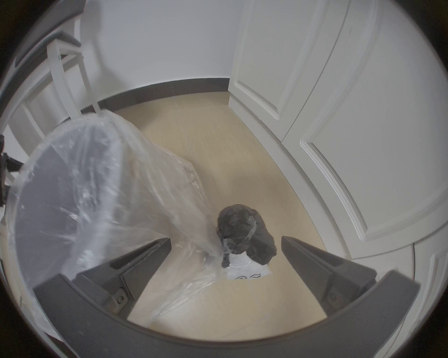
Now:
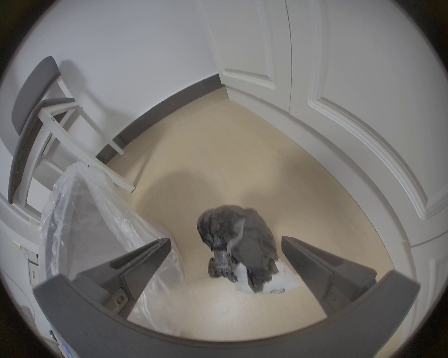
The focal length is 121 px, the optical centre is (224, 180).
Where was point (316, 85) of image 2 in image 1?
[310, 132]
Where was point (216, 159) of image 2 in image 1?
[210, 159]
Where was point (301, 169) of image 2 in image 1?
[276, 186]
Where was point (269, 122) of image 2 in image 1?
[259, 140]
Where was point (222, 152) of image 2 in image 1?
[216, 154]
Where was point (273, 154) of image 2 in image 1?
[258, 169]
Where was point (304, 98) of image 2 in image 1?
[297, 137]
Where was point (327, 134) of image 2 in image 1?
[304, 167]
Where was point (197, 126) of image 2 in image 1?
[194, 121]
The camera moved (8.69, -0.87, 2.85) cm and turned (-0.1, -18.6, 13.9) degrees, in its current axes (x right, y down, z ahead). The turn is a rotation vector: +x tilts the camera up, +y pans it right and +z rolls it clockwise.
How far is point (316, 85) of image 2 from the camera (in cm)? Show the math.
In image 1: (310, 132)
Lens distortion: too large to triangulate
Depth ~ 14.7 cm
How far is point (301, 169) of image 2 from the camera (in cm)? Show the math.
In image 1: (276, 186)
Lens distortion: too large to triangulate
Depth ~ 27.5 cm
